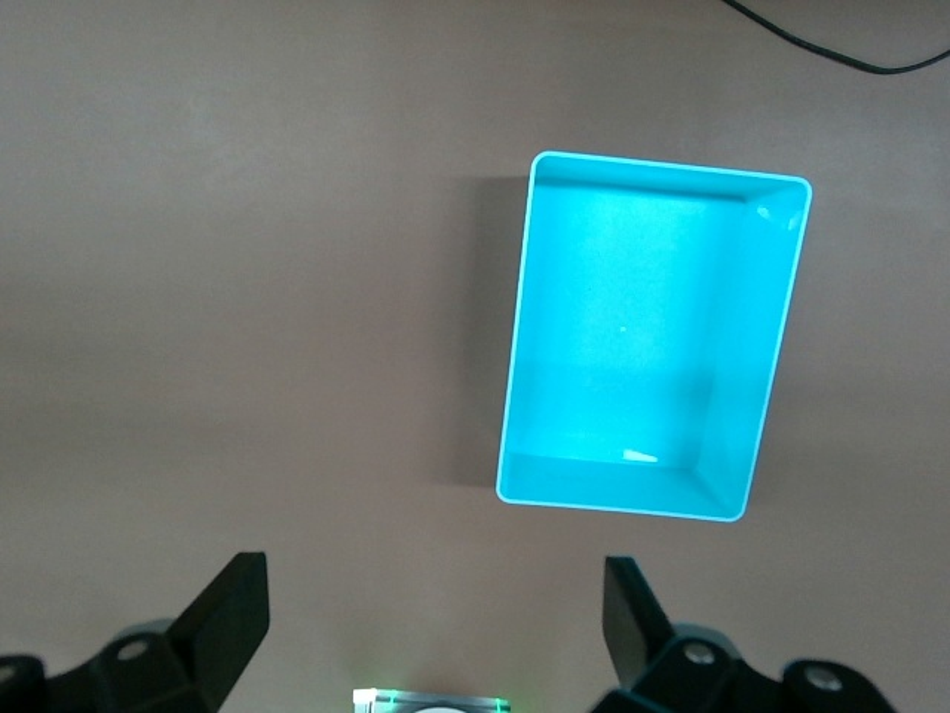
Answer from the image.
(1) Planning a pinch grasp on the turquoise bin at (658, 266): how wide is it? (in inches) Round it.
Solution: The span of the turquoise bin at (658, 266) from edge to edge is 10in.
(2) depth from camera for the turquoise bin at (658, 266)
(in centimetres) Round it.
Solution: In camera coordinates, the turquoise bin at (658, 266) has a depth of 60cm.
